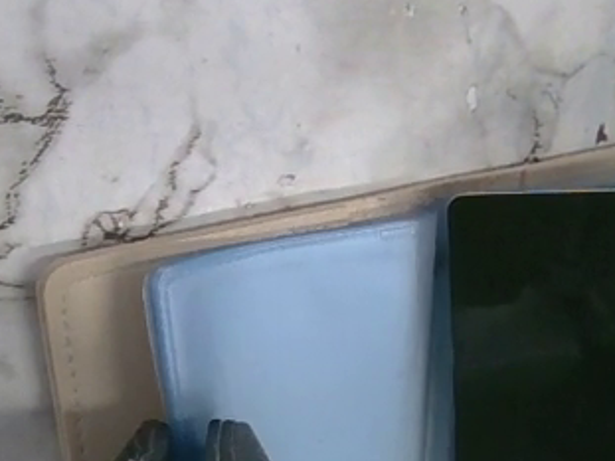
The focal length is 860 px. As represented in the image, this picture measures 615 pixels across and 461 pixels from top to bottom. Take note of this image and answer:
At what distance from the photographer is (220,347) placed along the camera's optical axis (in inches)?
6.04

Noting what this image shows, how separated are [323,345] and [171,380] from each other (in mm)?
32

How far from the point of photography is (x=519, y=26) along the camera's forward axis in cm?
17.8

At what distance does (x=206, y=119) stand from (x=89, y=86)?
0.021 metres

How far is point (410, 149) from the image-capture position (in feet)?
0.564

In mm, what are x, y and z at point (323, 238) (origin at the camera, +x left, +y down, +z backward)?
(-3, 2, -161)

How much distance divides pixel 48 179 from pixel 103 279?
2.0cm

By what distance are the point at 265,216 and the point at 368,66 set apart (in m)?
0.033

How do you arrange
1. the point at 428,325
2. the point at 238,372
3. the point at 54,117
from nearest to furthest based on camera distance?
the point at 54,117, the point at 238,372, the point at 428,325

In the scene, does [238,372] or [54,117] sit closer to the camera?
[54,117]

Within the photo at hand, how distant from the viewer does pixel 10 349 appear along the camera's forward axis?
0.140m

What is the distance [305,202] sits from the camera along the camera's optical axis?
0.535 feet

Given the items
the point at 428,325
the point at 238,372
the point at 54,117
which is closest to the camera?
the point at 54,117

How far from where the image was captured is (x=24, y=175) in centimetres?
13.4

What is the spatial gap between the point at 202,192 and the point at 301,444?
5.4 centimetres

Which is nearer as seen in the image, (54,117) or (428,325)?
(54,117)

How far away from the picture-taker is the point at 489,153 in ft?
0.599

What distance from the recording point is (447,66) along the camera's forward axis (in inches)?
6.74

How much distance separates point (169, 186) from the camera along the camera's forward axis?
5.80 inches

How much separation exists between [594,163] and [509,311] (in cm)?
5.0

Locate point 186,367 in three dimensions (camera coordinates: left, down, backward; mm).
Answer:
(22, 24, -150)

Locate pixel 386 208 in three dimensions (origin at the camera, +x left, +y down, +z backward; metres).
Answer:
(-0.015, -0.004, -0.172)
